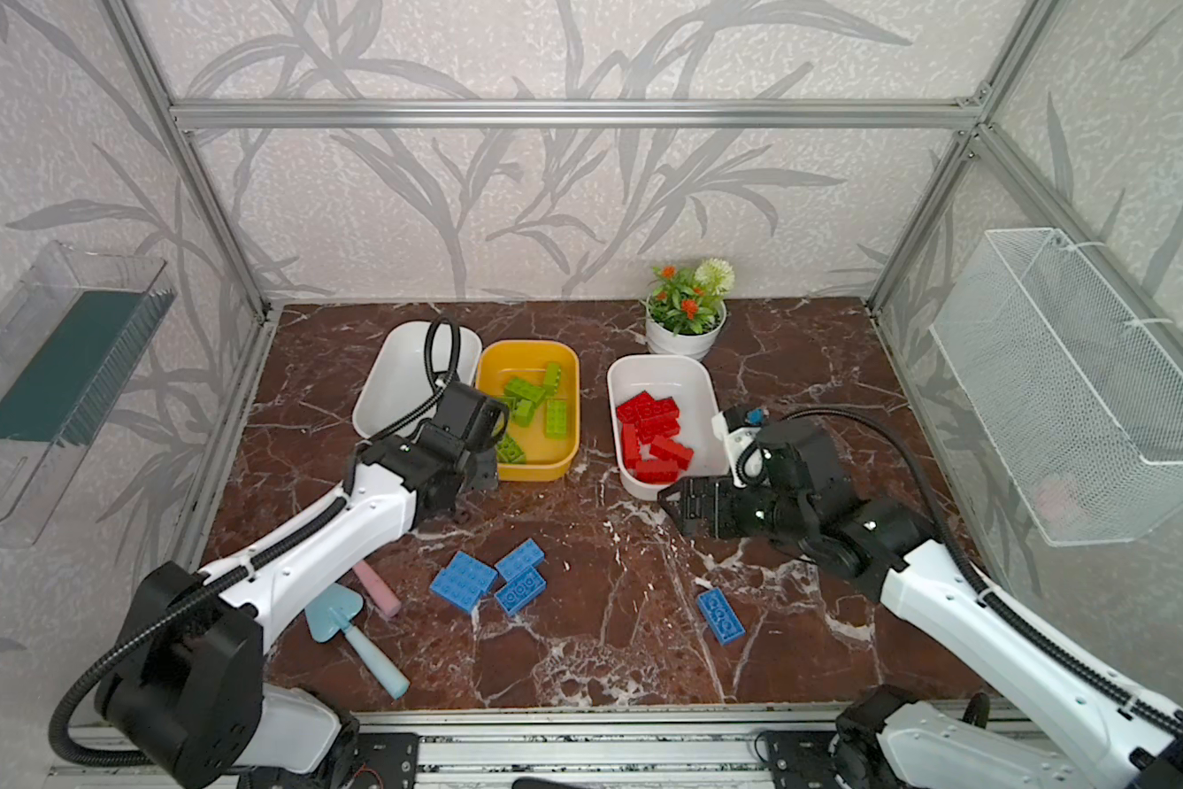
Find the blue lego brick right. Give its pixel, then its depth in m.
(723, 621), 0.843 m
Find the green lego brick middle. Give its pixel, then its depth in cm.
(557, 425), 103.3 cm
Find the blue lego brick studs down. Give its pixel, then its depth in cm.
(521, 589), 87.0 cm
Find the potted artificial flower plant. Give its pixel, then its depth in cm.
(685, 311), 101.7 cm
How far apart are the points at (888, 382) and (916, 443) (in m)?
0.125
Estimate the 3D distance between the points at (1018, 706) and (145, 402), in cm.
104.5
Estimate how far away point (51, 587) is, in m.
0.761
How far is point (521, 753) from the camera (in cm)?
77.3
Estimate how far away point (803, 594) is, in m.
0.884
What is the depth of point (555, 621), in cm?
86.2
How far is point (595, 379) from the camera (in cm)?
111.7
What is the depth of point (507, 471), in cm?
99.1
